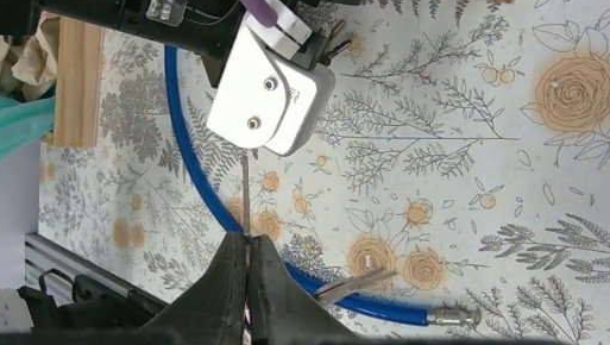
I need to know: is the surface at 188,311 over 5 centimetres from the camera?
Yes

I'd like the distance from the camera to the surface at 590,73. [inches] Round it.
12 inches

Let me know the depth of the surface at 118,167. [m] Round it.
0.61 metres

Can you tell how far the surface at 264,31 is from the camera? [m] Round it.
0.22 metres

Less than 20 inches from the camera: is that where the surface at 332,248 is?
Yes

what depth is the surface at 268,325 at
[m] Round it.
0.08 metres

